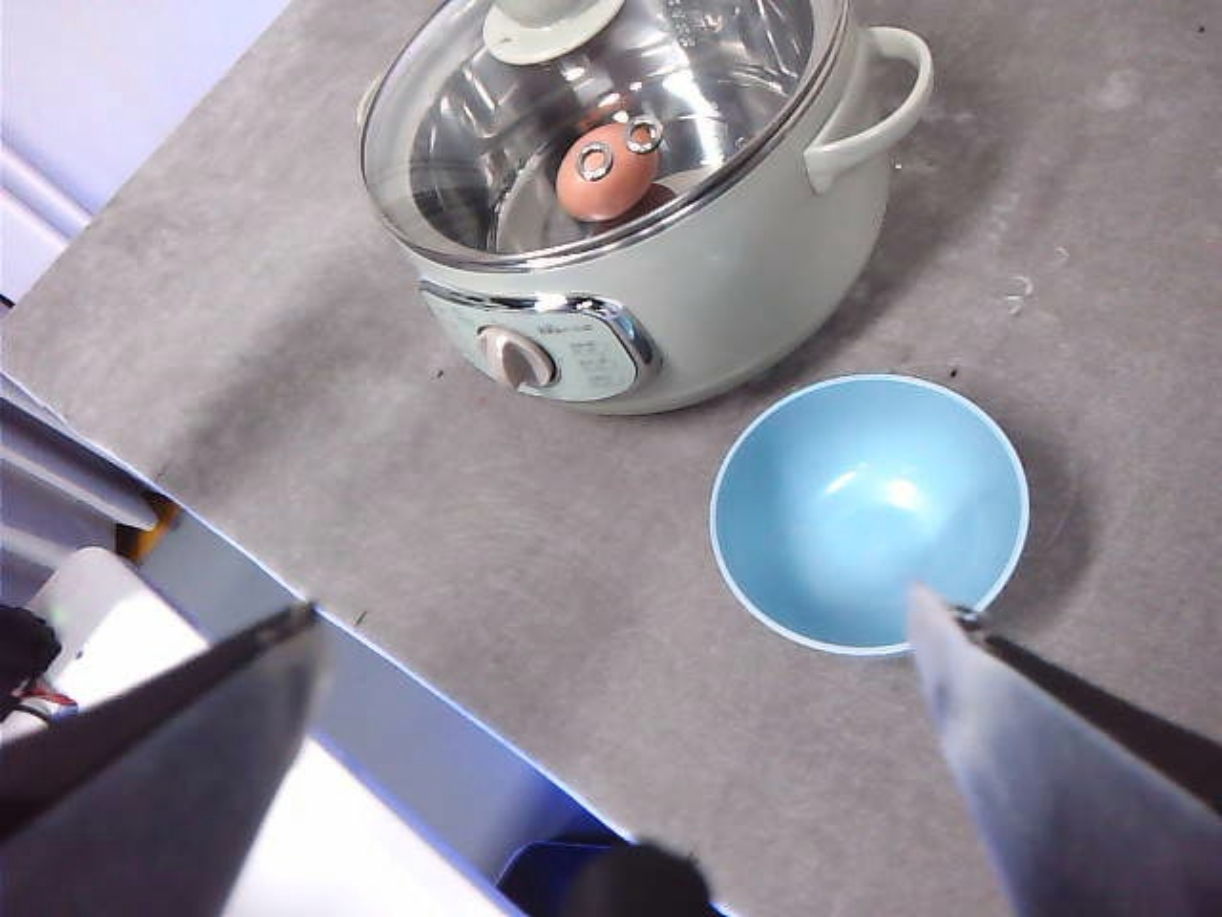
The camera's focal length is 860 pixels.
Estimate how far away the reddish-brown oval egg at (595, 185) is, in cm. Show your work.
Real span: about 4.4 cm
Edges: (573, 215), (627, 145)
Apparent span = sqrt((627 - 573)^2 + (215 - 145)^2) = 88 px
Distance = focal length * real span / apparent span = 860 * 4.4 / 88 = 43.0 cm
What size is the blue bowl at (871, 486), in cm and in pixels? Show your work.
Real span: about 12.0 cm
Edges: (730, 585), (1005, 438)
Apparent span = sqrt((1005 - 730)^2 + (585 - 438)^2) = 312 px
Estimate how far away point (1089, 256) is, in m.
0.41
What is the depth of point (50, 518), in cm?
149.7
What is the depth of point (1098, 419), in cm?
37.6
